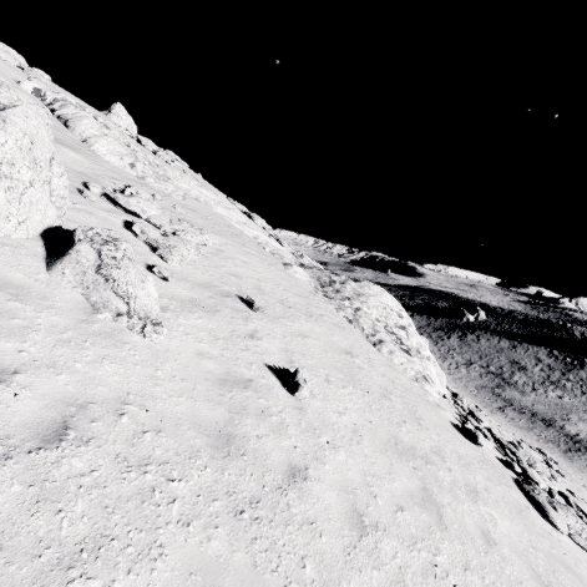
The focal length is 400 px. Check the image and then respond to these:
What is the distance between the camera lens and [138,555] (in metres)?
3.71

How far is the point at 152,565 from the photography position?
370cm

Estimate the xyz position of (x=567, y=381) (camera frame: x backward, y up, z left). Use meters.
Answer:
(-60.00, -13.12, -40.71)

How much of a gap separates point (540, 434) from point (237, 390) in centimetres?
4347

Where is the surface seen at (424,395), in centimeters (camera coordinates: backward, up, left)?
(-1462, -371, -474)

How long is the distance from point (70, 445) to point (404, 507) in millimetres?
5352

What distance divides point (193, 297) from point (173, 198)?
403 inches

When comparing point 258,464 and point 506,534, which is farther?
point 506,534

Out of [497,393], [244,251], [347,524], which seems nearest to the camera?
[347,524]

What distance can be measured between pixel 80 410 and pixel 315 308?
11361 mm

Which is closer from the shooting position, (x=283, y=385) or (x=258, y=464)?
(x=258, y=464)

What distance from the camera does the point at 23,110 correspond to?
8058 mm

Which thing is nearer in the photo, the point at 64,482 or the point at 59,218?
the point at 64,482

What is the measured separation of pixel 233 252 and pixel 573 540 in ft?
45.9

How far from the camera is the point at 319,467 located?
6501 millimetres

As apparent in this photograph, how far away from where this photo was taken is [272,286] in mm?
14981

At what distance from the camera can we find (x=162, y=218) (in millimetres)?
13220

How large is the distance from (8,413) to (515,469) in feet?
47.9

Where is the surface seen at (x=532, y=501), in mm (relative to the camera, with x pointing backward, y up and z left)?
(-11475, -5885, -6764)

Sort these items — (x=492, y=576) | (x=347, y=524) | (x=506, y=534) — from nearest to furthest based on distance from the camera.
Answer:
1. (x=347, y=524)
2. (x=492, y=576)
3. (x=506, y=534)

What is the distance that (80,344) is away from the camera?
19.4 ft

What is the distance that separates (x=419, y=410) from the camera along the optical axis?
40.5 feet

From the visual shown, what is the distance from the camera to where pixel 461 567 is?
6235 mm
